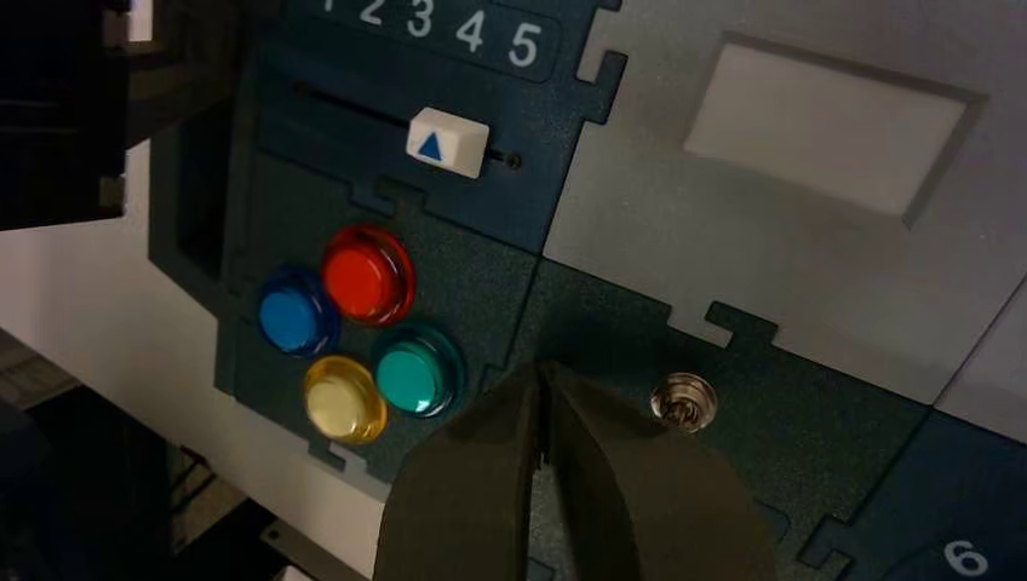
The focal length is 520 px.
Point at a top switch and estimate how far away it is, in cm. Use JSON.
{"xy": [684, 403], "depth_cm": 13.5}
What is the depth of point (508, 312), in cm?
15.0
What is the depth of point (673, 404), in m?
0.14
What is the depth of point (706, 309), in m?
0.13
